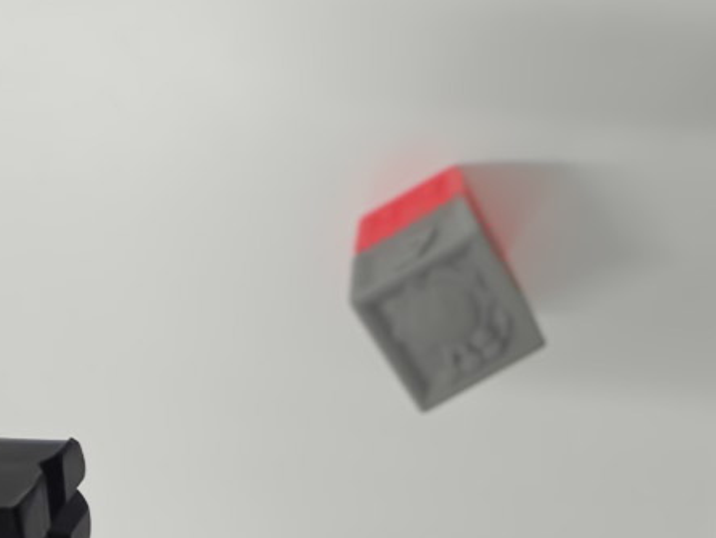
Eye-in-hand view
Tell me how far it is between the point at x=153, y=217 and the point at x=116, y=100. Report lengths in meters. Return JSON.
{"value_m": 0.056}
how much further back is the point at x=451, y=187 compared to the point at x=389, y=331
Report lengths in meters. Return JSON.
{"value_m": 0.050}
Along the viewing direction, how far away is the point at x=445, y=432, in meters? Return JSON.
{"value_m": 0.422}
